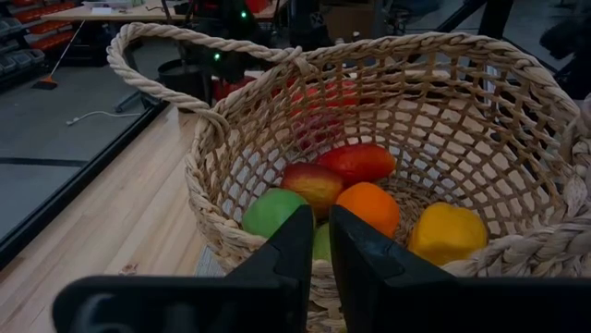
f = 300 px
Tool tip moves 9.6 inches along its heading. Still short of the yellow pepper at (445, 232) afterwards?
Answer: Nope.
Does the yellow pepper at (445, 232) sit on the left-hand side of the gripper in this picture?
Answer: Nope.
How much do I need to move up or down, in my own frame, to center the gripper on the yellow pepper at (445, 232)?
Answer: Down by 4.0 inches.
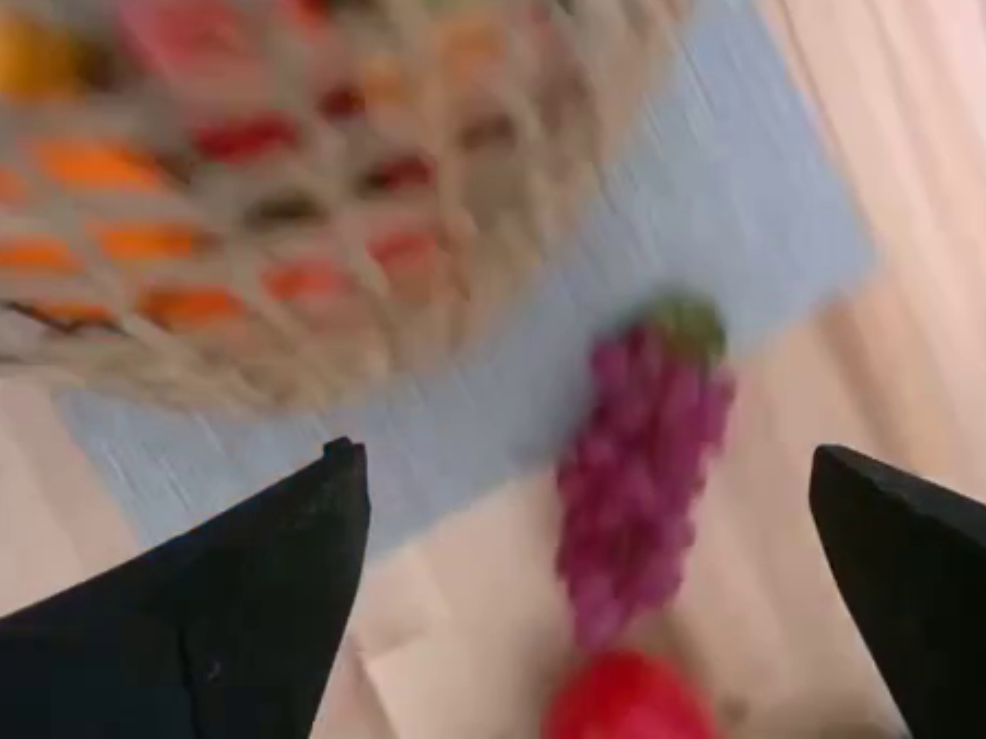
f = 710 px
Tool tip moves 14 inches along its heading. Still short of the purple grapes at (639, 477) afterwards?
Answer: Nope.
Does the purple grapes at (639, 477) sit on the left-hand side of the gripper in this picture?
Answer: Nope.
How much do I need to move up or down, in my own frame, to center the gripper on the purple grapes at (639, 477)?
Answer: Down by 3.6 inches.
